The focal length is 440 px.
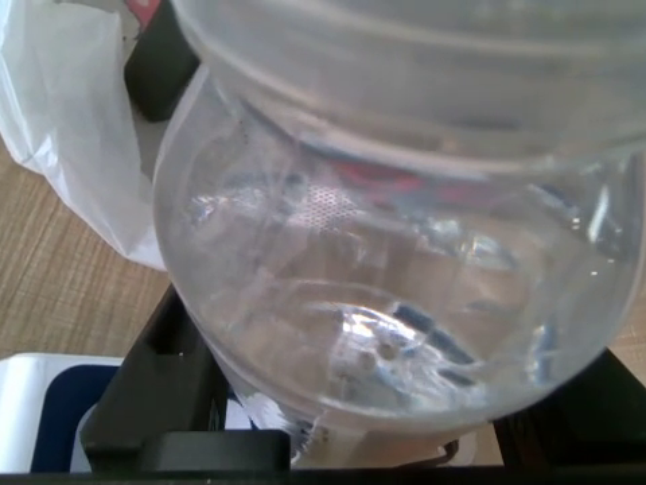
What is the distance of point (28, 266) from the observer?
22.1 centimetres

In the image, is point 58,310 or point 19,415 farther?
point 58,310

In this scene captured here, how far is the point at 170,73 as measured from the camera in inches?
9.67

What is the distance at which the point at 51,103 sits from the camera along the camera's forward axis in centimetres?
17.9

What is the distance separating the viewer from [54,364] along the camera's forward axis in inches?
6.50

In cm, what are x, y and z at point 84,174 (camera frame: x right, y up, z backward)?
(-10.4, 3.0, -18.8)

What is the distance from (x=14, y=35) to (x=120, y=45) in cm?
10.9

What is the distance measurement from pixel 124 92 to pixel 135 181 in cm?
6.0

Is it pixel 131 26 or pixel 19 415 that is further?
pixel 131 26

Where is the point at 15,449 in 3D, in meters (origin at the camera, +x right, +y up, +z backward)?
(-0.110, -0.074, -0.152)

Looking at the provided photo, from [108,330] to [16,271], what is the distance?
0.054 metres

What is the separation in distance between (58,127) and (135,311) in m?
0.107

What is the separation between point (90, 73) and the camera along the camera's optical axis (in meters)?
0.231

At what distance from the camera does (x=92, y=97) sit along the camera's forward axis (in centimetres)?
22.8

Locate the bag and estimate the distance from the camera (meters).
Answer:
(37, 109), 0.166 meters

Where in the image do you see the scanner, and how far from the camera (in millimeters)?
[18,403], 160 millimeters

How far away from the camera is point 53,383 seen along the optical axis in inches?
6.39

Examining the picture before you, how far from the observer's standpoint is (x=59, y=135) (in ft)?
0.578
